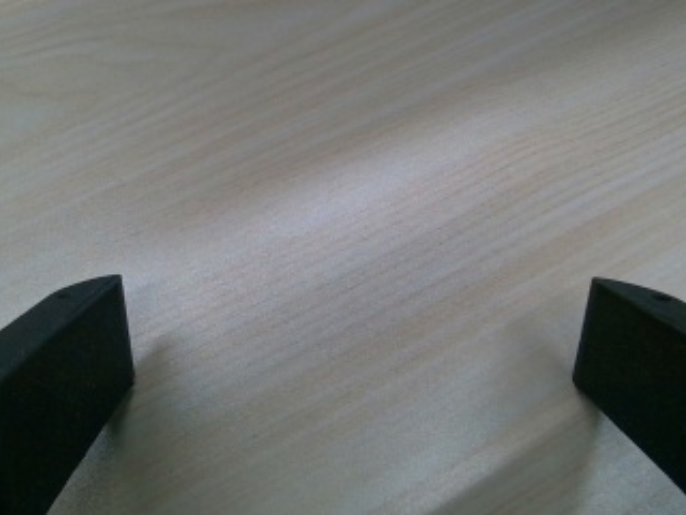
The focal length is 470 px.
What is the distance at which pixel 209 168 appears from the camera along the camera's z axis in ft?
0.555

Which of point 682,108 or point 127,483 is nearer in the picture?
point 127,483

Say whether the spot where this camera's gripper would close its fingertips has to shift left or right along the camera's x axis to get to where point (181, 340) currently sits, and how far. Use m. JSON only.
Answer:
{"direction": "left", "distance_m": 0.051}

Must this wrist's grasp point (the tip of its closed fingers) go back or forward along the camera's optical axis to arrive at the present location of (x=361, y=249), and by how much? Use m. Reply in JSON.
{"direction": "forward", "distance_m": 0.044}

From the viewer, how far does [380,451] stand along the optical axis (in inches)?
4.97

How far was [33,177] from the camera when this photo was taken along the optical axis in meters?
0.162

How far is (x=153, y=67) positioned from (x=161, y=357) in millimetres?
127

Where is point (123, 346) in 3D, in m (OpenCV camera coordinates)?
(-0.048, 0.019, 0.097)

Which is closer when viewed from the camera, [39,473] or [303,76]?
[39,473]

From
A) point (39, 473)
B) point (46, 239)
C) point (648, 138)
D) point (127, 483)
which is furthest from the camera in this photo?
point (648, 138)

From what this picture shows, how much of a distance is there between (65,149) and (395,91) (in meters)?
0.132

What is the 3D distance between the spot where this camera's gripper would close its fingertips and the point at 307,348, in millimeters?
35

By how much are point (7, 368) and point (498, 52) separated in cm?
20.9

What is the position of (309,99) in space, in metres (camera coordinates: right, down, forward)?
(-0.014, -0.064, 0.189)

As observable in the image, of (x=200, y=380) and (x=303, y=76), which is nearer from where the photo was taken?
(x=200, y=380)

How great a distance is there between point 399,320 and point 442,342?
0.047 ft

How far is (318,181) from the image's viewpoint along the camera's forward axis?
0.558ft

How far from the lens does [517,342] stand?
5.68 inches

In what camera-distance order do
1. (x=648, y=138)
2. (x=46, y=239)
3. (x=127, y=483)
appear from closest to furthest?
(x=127, y=483)
(x=46, y=239)
(x=648, y=138)

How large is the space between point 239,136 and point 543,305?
123 mm

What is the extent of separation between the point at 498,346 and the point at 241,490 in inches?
3.32

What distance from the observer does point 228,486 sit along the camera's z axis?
0.389 feet

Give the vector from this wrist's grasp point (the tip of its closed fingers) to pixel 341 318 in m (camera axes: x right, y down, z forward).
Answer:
(-0.002, 0.012, 0.032)

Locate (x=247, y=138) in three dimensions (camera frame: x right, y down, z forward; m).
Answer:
(-0.037, -0.046, 0.177)

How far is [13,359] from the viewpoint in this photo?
0.208 ft

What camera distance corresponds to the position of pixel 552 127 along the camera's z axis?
0.186 meters

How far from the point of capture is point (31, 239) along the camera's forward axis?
0.150m
